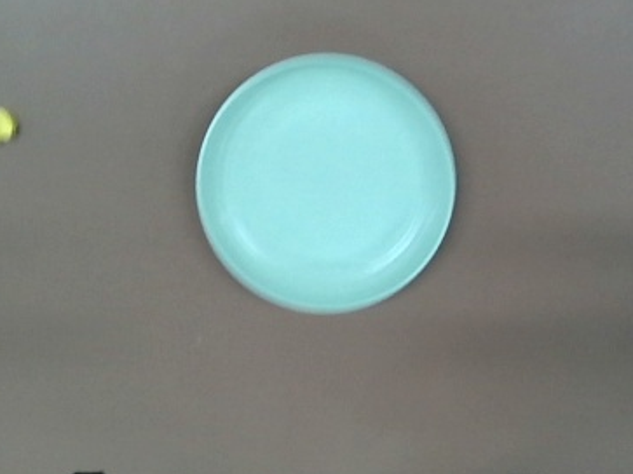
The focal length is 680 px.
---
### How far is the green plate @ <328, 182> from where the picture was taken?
~54.0 centimetres

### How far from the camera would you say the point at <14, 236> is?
~57.1 centimetres

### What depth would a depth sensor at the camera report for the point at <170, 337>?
~58.7 centimetres

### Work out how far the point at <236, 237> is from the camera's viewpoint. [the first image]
~54.8 centimetres

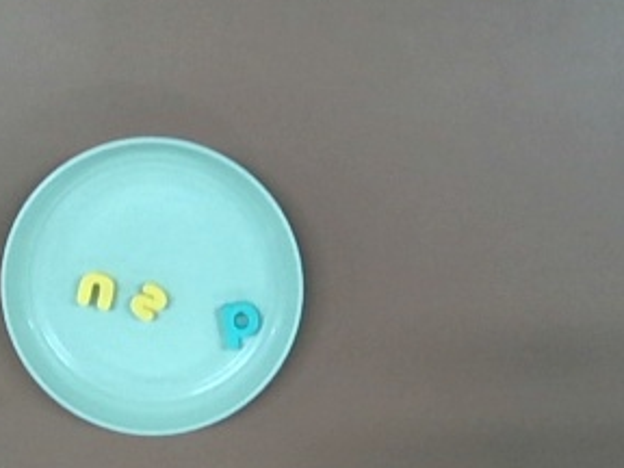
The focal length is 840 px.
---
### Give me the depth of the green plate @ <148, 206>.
~55.4 centimetres

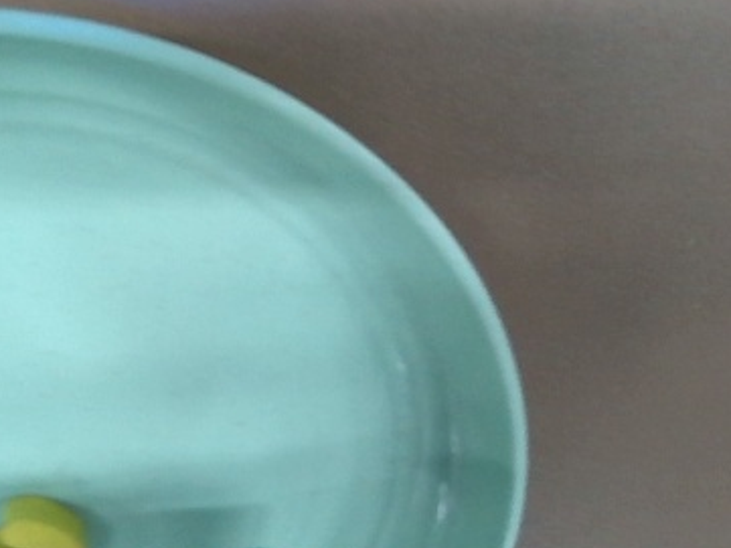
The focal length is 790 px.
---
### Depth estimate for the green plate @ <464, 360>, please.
~15.6 centimetres

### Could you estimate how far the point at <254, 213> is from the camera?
~14.3 centimetres

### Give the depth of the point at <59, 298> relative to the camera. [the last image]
~14.3 centimetres

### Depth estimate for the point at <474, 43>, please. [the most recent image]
~15.4 centimetres

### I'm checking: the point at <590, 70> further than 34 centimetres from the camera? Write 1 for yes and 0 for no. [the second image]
1

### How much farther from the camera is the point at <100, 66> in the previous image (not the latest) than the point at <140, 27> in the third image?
41.0 centimetres

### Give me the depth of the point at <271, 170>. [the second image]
~56.7 centimetres

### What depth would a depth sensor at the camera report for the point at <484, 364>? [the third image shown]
~15.4 centimetres

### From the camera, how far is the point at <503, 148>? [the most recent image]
~16.4 centimetres

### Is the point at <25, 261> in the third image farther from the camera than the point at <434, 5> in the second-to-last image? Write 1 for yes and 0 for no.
0

